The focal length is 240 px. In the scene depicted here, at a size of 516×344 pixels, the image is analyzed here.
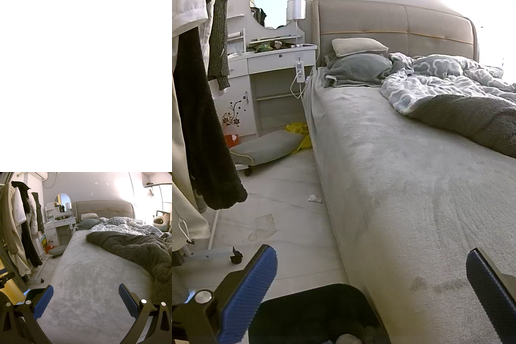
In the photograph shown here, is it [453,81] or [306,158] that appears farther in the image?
[306,158]

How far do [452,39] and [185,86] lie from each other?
2091 millimetres

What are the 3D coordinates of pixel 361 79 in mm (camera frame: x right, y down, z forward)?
(85, -507, 1227)

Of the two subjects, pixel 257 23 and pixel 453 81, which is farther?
pixel 257 23

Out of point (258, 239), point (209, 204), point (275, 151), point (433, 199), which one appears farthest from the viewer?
point (275, 151)

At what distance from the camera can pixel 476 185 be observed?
36.8 cm

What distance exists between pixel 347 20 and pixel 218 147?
1.507 meters

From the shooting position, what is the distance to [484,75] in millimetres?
1353

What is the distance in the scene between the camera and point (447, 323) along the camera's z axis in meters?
0.193

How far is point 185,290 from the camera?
0.611m

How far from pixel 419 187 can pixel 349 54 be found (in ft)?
4.114

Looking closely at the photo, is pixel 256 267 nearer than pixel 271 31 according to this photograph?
Yes

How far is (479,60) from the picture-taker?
6.291ft

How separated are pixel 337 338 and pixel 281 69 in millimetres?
1671

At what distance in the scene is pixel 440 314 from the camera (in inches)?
8.05

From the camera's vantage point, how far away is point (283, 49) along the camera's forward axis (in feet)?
4.790

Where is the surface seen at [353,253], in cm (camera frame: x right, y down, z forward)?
(1.8, 16.7, 47.2)

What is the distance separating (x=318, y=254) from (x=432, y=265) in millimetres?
614

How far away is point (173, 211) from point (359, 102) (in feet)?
2.345

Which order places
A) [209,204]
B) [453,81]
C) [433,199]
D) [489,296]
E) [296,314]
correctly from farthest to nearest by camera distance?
[453,81] > [209,204] > [296,314] > [433,199] > [489,296]

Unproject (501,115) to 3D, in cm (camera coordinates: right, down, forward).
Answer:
(37.7, -14.2, 47.3)

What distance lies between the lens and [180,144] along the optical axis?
1.483 ft

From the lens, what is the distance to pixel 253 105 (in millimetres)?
1584
